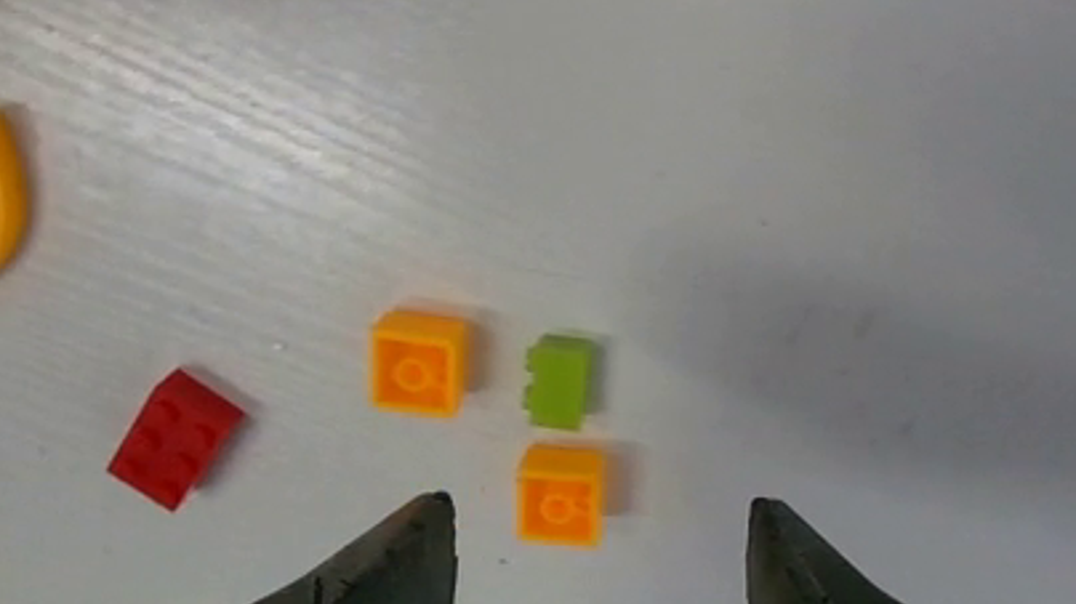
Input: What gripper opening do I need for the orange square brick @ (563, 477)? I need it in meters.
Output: 0.016 m
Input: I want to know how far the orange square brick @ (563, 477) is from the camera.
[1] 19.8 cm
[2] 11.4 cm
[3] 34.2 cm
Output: 1
